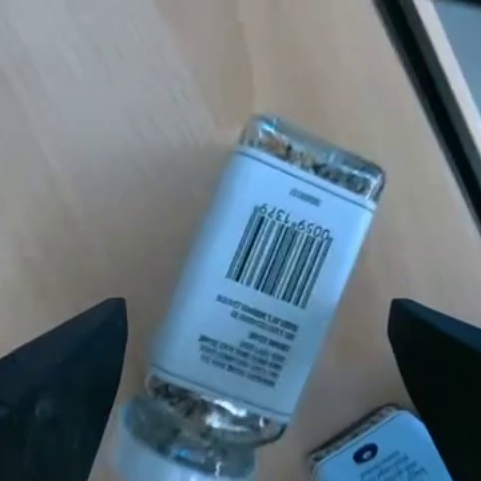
> what in-plane offset gets the end effector aligned with the jar in the wrist cam view
I need it in m.
0.001m left, 0.005m up.
> Estimate the distance between the camera and the jar. I need it in m.
0.111m.
